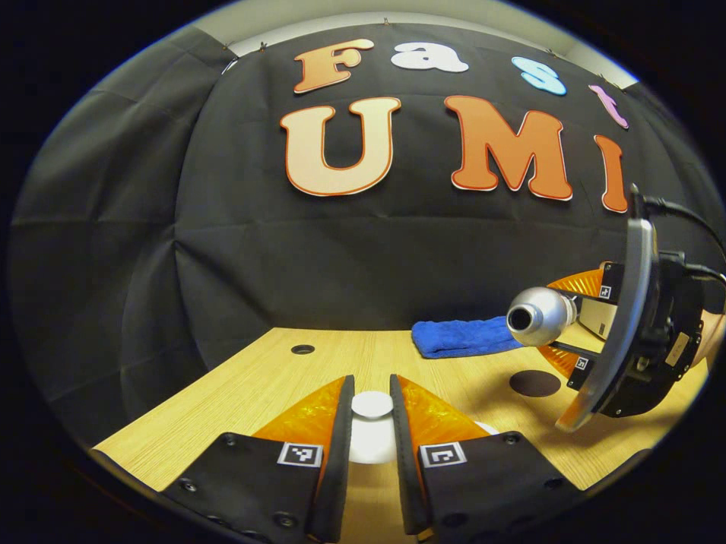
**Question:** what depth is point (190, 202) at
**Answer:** 0.547 metres

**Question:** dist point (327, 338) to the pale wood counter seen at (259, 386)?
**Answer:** 0.276 metres

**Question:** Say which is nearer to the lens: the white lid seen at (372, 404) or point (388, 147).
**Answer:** The white lid seen at (372, 404)

